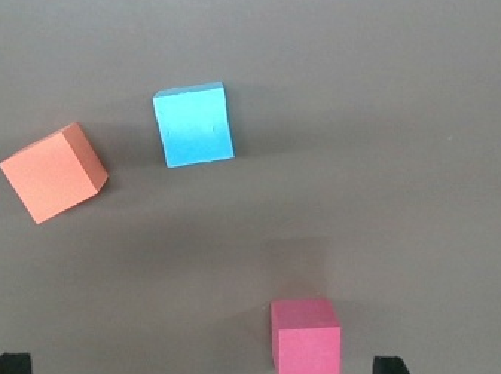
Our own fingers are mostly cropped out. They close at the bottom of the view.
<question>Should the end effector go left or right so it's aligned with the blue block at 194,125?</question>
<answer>left</answer>
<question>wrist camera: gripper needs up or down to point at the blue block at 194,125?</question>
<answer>up</answer>
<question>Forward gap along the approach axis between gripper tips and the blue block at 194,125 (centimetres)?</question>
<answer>32.3 centimeters</answer>
